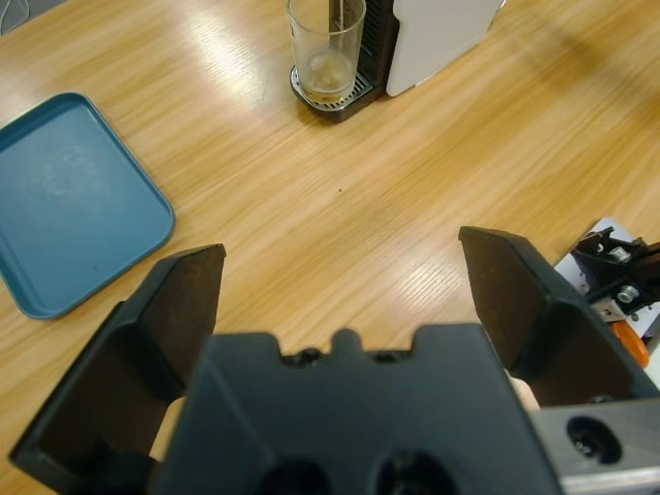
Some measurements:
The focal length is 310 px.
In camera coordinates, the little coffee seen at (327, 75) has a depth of 31.2 cm.
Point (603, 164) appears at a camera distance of 37.7 cm.
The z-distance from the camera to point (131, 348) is 7.4 cm.
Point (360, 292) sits 32.0 cm from the camera.
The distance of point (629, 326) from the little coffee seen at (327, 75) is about 39.4 cm.
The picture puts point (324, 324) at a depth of 31.0 cm.
